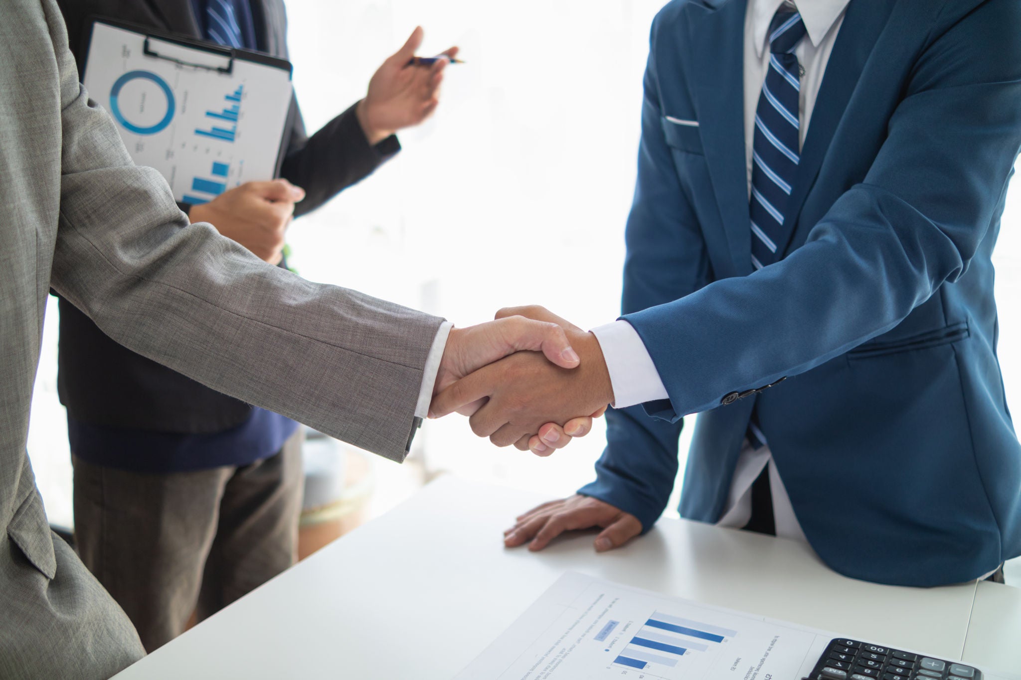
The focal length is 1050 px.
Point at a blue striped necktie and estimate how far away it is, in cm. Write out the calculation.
Location: (775, 140)
Edge pixels: (761, 268), (787, 7)
Apparent size = √((787 - 761)² + (268 - 7)²) = 262 px
Real size ≈ 30.5 cm
Distance = focal length · real size / apparent size = 1050 · 30.5 / 262 = 122.2 cm
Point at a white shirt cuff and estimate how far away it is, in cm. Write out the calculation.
Location: (432, 370)
Edge pixels: (419, 417), (445, 321)
Apparent size = √((445 - 419)² + (417 - 321)²) = 99 px
Real size ≈ 10.2 cm
Distance = focal length · real size / apparent size = 1050 · 10.2 / 99 = 108.2 cm
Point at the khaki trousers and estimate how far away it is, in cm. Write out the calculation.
Location: (187, 536)
Edge pixels: (83, 561), (299, 510)
Apparent size = √((299 - 83)² + (561 - 510)²) = 222 px
Real size ≈ 31.6 cm
Distance = focal length · real size / apparent size = 1050 · 31.6 / 222 = 149.5 cm
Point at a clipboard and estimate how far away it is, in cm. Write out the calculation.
Location: (190, 105)
Edge pixels: (86, 44), (282, 156)
Apparent size = √((282 - 86)² + (156 - 44)²) = 226 px
Real size ≈ 29.6 cm
Distance = focal length · real size / apparent size = 1050 · 29.6 / 226 = 137.5 cm
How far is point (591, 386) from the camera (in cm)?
114.9
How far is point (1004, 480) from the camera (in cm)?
113.4
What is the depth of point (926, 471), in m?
1.145
